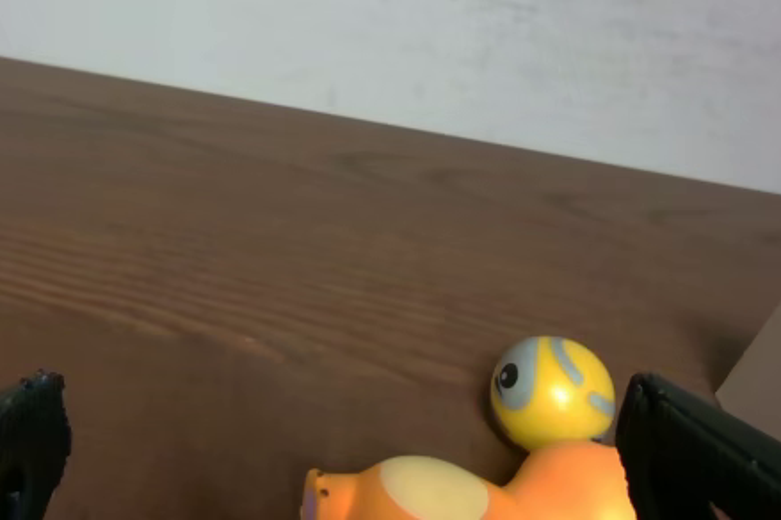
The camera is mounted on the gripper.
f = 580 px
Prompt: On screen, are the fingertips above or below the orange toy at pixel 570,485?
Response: Above

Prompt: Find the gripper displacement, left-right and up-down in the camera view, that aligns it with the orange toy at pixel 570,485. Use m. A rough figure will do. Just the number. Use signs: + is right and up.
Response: (0.09, -0.12)

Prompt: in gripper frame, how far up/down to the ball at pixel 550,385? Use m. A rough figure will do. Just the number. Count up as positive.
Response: -0.12

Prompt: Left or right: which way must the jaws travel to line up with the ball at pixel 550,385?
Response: right

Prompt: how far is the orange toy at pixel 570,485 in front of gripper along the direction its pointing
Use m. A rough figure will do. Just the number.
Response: 0.07

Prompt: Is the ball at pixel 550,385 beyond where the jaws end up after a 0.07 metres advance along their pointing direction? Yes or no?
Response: Yes

